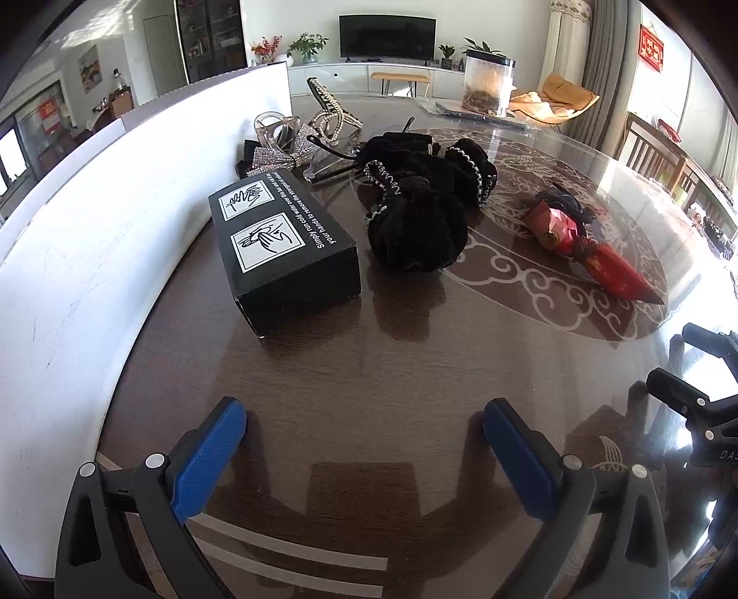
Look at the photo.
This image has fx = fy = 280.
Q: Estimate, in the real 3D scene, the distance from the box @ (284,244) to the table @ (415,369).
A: 8.1 cm
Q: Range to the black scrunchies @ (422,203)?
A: 12.4 cm
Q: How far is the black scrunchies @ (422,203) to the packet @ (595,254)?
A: 13.4 cm
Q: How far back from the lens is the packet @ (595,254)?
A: 14.3 cm
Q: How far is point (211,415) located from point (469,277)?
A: 14.8 cm
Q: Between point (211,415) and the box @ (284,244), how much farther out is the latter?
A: 3.2 cm
